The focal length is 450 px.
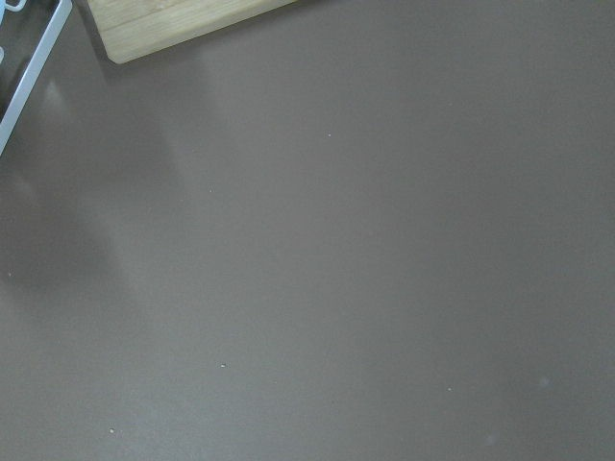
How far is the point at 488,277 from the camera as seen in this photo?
0.36 metres

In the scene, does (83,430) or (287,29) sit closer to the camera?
(287,29)

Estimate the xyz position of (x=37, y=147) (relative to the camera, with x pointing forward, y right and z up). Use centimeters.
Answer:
(35.1, -21.3, 6.8)

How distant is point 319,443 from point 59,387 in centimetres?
22.3

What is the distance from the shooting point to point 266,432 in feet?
1.23

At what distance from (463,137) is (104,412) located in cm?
37.0

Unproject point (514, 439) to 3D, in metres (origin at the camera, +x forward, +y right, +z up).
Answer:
(0.377, 0.175, -0.175)

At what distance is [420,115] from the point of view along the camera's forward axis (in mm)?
348

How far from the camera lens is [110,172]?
1.158 ft

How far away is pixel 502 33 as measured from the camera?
341mm

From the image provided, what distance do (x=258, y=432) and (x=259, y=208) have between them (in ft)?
0.62

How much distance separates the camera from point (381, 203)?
355mm

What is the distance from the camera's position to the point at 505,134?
35.0 centimetres

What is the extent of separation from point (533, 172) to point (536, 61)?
0.278 ft

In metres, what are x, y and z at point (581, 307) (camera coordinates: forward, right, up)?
(0.365, 0.224, -0.061)

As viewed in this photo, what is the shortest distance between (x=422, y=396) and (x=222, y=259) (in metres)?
0.20

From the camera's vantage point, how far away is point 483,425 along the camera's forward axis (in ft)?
1.23

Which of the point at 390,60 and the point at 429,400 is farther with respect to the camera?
the point at 429,400

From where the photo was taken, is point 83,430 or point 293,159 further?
point 83,430

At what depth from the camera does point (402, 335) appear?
36.7 centimetres

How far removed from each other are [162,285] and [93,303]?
59 millimetres
